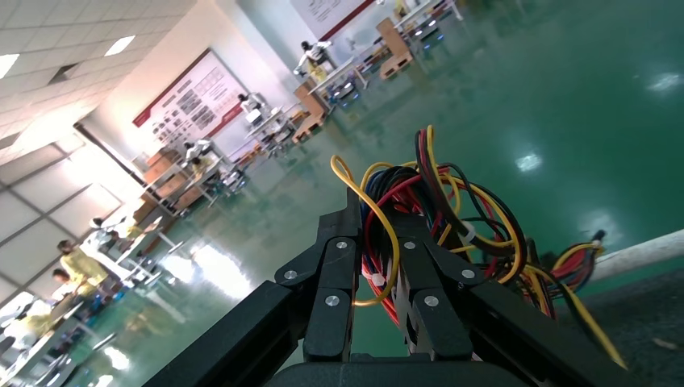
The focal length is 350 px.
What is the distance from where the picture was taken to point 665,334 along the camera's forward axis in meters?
0.427

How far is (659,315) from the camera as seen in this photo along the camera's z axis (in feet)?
1.460

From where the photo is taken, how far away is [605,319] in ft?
1.574

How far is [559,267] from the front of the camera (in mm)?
393

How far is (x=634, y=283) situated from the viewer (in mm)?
490

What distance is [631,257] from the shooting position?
453 millimetres

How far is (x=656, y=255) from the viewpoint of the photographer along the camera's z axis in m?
0.440
